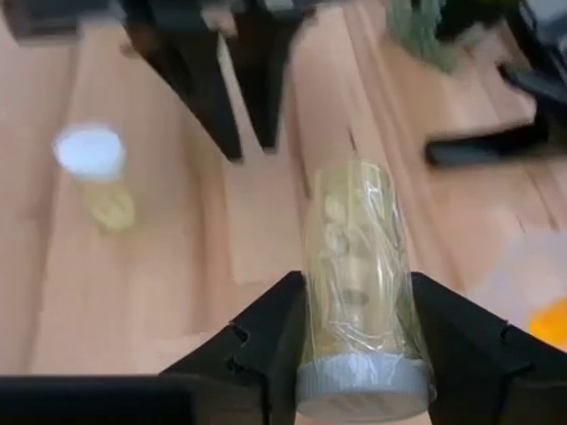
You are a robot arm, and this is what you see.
Camera-to-point [443, 147] range? Answer: Approx. 11.4 in.
Camera-to-point [499, 157] range? Answer: Approx. 11.6 in.
Camera-to-point [13, 23] range? Answer: Approx. 6.4 in.
Camera-to-point [289, 363] range? Answer: Approx. 3.1 in.
Camera-to-point [119, 217] range? Answer: Approx. 9.0 in.
Camera-to-point [210, 271] range? Answer: Approx. 9.1 in.
Estimate depth: point [184, 183]. Answer: Approx. 10.1 in.
